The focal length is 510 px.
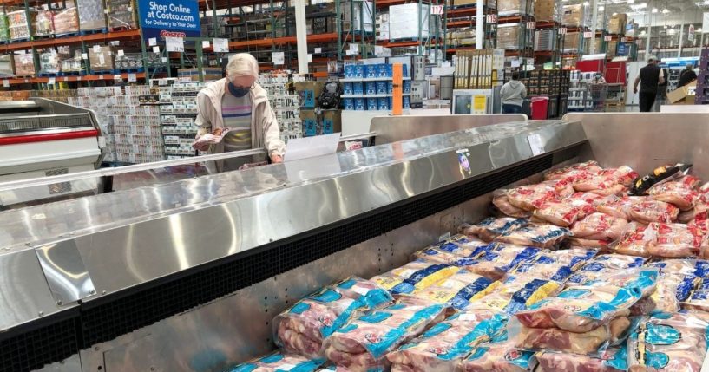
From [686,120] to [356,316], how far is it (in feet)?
9.48

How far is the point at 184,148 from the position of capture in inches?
355

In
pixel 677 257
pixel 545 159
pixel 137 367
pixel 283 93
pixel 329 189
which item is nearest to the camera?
pixel 137 367

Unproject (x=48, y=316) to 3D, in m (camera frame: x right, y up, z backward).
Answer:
(-0.59, -0.25, -0.98)

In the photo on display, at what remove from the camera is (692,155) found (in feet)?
10.8

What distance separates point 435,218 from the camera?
2.29m

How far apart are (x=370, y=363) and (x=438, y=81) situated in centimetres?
1104

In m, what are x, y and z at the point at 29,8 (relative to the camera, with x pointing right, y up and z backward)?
(-8.20, 4.50, -12.90)

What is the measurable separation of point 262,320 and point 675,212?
221cm

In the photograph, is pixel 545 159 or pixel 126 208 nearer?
pixel 126 208

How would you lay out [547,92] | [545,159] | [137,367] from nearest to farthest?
[137,367] < [545,159] < [547,92]

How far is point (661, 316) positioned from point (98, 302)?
1.45m

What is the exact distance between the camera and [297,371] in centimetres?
136

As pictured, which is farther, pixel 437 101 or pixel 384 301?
pixel 437 101

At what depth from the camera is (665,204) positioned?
8.56 feet

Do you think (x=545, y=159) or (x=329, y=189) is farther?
(x=545, y=159)

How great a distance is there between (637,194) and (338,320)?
234cm

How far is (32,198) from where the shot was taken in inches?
118

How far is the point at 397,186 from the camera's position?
6.27 ft

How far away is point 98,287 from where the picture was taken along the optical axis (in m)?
1.05

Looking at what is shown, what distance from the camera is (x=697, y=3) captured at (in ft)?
105

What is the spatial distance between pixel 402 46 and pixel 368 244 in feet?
37.0

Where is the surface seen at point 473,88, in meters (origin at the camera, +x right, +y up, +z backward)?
(2.37, 1.94, -10.17)
